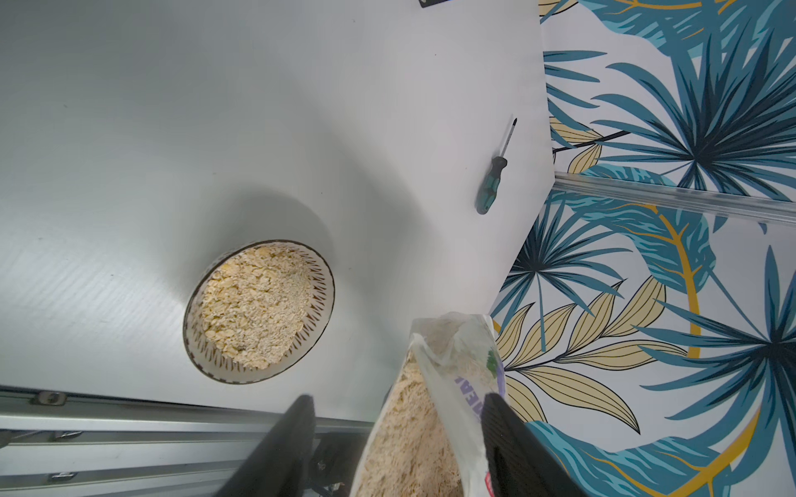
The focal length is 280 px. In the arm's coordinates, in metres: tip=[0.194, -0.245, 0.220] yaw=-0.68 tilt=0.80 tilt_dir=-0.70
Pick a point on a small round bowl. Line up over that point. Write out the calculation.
Small round bowl: pixel (214, 365)
Going straight down, the gripper lands at: (210, 226)
Offset right in the image ≈ -0.034 m
Offset up in the image ≈ -0.079 m
Image right, in the arm's axes = (cos(yaw), sin(yaw)) = (cos(-0.68), sin(-0.68)) = (0.778, -0.629)
Image up, in the arm's axes = (-sin(yaw), cos(yaw)) = (0.629, 0.778)
Move = offset right × image right + offset up × image up = -0.034 × (0.778, -0.629) + (-0.079) × (0.629, 0.778) = (-0.076, -0.040) m
Target = tip + move = (0.194, -0.245) + (-0.076, -0.040) = (0.118, -0.285) m
Length of the move = √((-0.076)² + (-0.040)²) = 0.086 m
Lined up already (within 0.02 m)? 0.086 ≥ 0.02, so no
